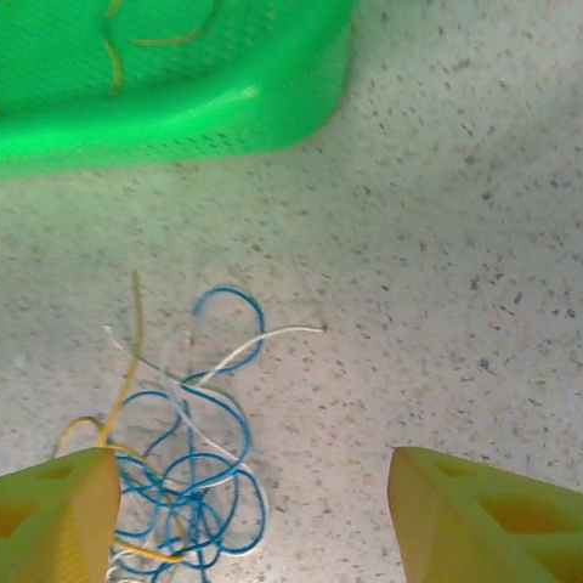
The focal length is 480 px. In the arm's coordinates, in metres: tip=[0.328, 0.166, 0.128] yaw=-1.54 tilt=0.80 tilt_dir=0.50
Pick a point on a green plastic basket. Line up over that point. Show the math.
Green plastic basket: at (224, 78)
Where the gripper would land: (370, 439)
Gap right in the picture ~ -0.015 m
Gap up in the picture ~ 0.106 m
Picture right, in the arm's axes = (cos(yaw), sin(yaw)) = (cos(-1.54), sin(-1.54)) = (0.031, -1.000)
Picture up, in the arm's axes = (-sin(yaw), cos(yaw)) = (1.000, 0.031)
Move = gap right * picture right + gap up * picture up = -0.015 * (0.031, -1.000) + 0.106 * (1.000, 0.031) = (0.106, 0.018) m
New position = tip + move = (0.328, 0.166) + (0.106, 0.018) = (0.434, 0.184) m
Distance to move = sqrt(0.106**2 + 0.018**2) = 0.108 m
Lined up to begin with (within 0.02 m)? 0.108 >= 0.02, so no
